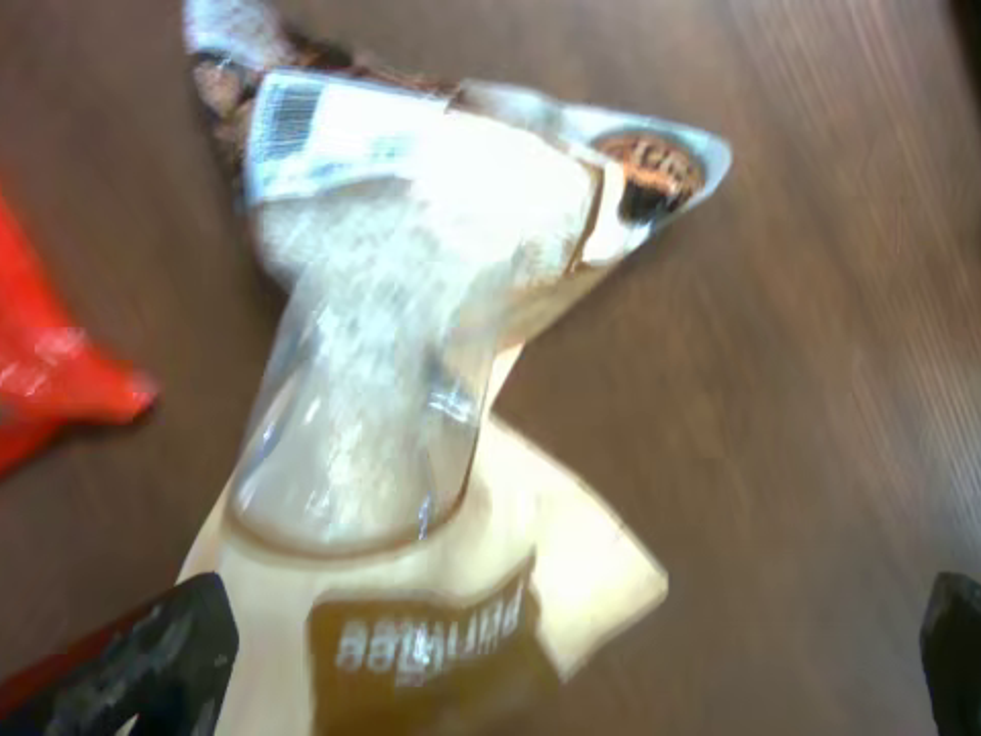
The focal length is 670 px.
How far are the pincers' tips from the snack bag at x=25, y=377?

18.5 cm

